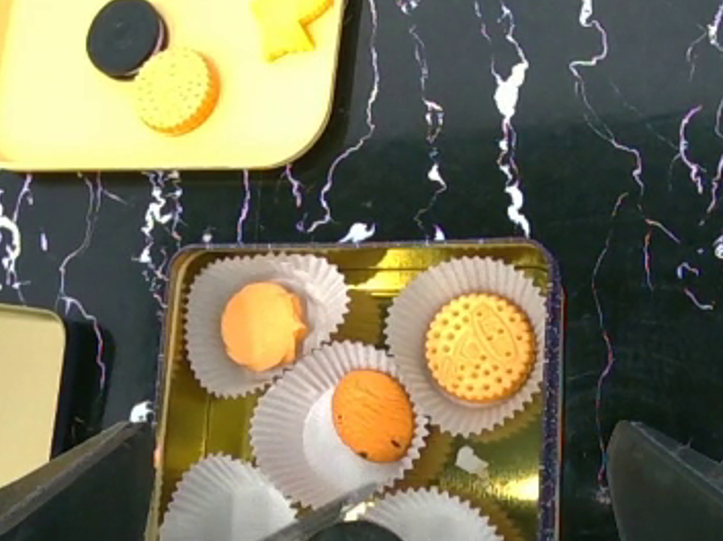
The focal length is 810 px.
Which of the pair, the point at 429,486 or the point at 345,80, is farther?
the point at 345,80

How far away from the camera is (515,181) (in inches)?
14.91

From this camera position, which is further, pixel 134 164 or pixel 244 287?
pixel 134 164

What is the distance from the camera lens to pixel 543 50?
0.391 meters

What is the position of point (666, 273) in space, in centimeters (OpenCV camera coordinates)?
(13.3, 0.1, 34.7)

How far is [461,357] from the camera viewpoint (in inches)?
13.68

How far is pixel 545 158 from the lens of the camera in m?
0.377

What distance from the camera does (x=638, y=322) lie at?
34.5cm

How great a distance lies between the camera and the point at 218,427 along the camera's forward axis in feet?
1.206

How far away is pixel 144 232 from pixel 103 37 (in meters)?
0.113

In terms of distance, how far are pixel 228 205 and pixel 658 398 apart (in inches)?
9.13

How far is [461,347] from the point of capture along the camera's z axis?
0.349 m

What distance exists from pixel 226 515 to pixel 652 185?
0.239m

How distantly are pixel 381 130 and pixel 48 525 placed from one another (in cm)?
32.5

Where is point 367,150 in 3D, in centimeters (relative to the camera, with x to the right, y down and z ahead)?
(0.3, -5.9, 40.7)

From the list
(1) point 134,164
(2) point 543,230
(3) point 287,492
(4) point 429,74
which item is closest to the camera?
(3) point 287,492

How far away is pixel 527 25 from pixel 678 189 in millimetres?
110

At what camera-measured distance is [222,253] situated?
370mm

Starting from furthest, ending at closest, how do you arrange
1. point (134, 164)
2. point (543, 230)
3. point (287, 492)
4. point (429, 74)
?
point (134, 164) > point (429, 74) > point (543, 230) > point (287, 492)

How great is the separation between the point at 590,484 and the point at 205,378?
0.178 metres

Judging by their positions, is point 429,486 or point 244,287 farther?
point 244,287

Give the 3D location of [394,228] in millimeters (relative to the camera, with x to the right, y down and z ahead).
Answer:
(16, -20, 392)

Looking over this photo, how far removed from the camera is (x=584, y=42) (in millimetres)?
385
